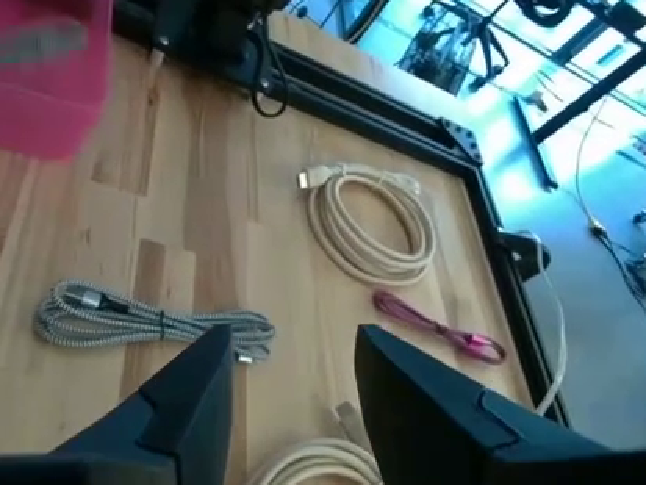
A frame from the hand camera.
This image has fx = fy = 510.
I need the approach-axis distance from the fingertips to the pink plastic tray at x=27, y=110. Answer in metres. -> 0.245
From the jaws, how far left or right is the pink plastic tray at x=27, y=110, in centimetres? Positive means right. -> -15.9
